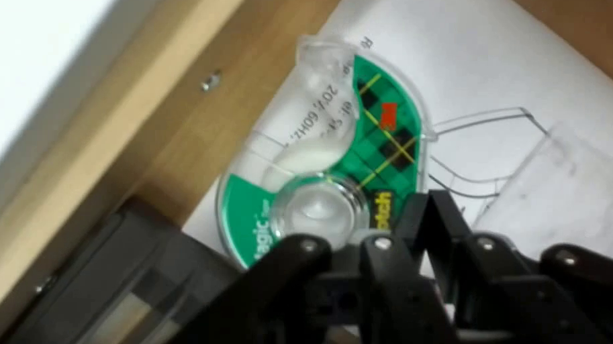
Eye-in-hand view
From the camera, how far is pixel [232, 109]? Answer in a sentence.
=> Along the camera's viewing axis, pixel [232, 109] is 7.2 inches out.
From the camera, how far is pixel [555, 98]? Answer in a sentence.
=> Along the camera's viewing axis, pixel [555, 98] is 7.1 inches out.
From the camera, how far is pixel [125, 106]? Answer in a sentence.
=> Along the camera's viewing axis, pixel [125, 106] is 4.1 inches out.
